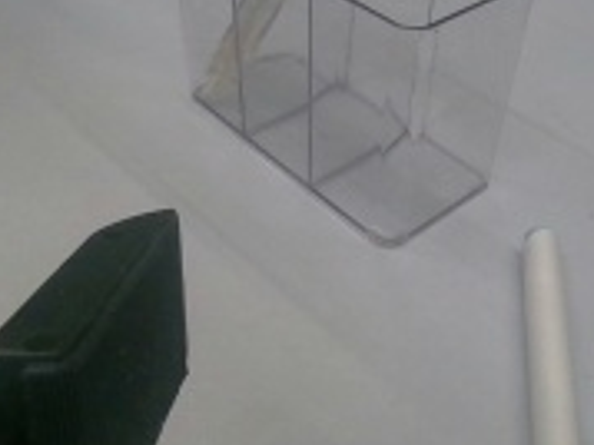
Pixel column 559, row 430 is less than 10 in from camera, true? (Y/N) Y
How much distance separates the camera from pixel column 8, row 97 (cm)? 31.6 cm
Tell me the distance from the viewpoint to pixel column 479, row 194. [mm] 275 mm
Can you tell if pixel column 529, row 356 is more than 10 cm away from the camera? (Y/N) Y
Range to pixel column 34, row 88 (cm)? 32.1 cm
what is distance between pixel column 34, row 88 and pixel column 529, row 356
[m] 0.235 m
